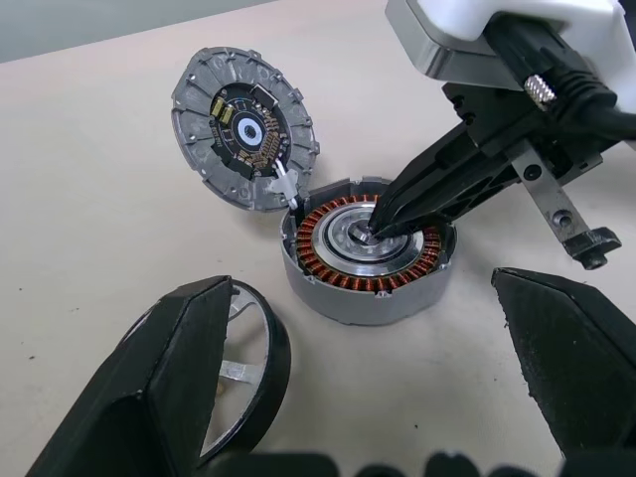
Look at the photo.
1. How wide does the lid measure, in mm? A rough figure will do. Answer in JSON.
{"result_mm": 88}
